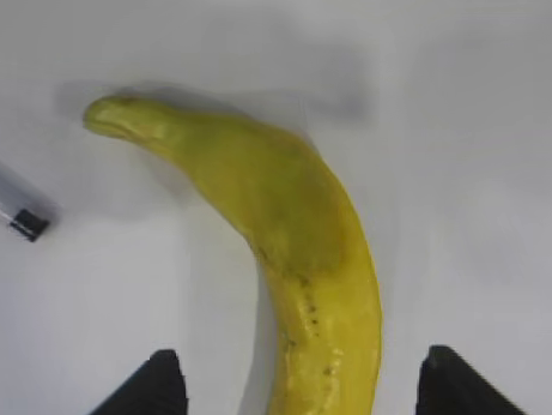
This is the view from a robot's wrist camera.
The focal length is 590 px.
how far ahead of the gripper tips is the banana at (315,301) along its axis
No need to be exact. Approximately 2 inches.
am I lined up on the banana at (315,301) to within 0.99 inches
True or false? true
